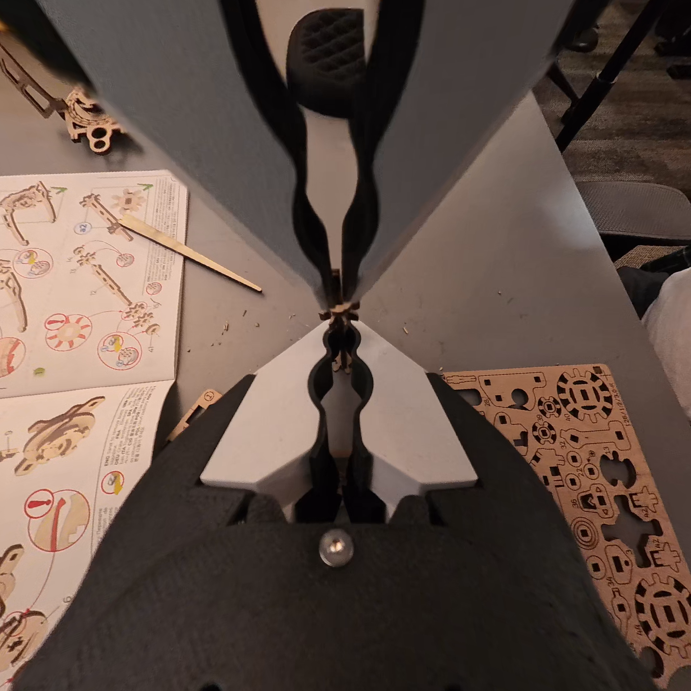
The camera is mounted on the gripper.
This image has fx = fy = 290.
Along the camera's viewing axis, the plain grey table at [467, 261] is 7.7 inches out.
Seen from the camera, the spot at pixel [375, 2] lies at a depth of 8.7 inches.
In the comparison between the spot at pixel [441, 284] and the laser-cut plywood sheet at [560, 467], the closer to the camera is the laser-cut plywood sheet at [560, 467].
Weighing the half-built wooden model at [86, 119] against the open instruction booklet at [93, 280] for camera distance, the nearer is the open instruction booklet.
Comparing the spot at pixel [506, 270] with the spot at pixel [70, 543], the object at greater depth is the spot at pixel [506, 270].
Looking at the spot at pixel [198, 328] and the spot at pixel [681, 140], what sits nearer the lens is the spot at pixel [198, 328].
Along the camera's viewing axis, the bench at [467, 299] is 7.3 inches out.
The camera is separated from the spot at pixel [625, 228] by 14.2 inches.
